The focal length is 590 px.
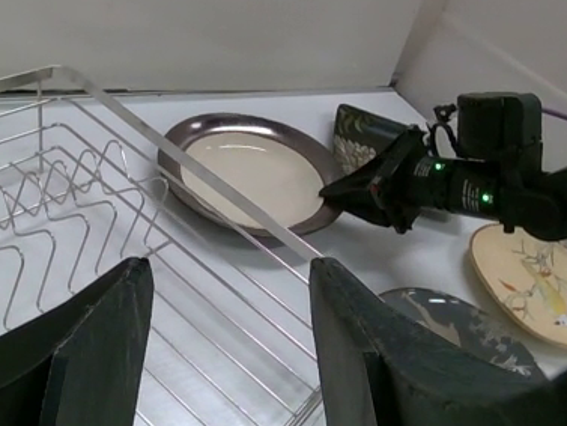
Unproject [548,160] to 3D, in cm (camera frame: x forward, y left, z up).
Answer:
(90.4, -39.7, 8.0)

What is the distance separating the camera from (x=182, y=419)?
1.475 ft

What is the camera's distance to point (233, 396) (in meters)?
0.48

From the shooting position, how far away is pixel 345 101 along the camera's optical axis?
0.97 metres

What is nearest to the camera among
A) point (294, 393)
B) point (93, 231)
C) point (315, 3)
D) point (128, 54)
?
point (294, 393)

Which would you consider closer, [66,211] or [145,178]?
[66,211]

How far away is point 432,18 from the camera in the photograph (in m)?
1.02

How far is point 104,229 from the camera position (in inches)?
22.46

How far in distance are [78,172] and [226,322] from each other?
236mm

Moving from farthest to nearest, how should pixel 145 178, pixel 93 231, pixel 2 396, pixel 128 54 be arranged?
1. pixel 128 54
2. pixel 145 178
3. pixel 93 231
4. pixel 2 396

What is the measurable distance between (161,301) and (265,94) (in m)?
0.47

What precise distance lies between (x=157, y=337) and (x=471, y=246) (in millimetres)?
413

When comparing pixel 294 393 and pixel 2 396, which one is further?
pixel 294 393

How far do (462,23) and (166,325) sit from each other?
29.25 inches

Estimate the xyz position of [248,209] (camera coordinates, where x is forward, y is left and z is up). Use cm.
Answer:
(50.3, 3.0, 0.3)

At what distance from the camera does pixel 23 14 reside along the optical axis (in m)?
0.64

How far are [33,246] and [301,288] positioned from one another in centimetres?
26.3

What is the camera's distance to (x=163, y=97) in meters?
0.80

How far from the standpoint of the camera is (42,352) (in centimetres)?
8.3

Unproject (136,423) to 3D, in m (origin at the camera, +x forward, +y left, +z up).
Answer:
(0.433, 0.110, -0.156)

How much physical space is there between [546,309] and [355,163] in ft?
0.97

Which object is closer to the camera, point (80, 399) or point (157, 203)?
point (80, 399)

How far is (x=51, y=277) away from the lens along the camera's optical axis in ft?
1.66
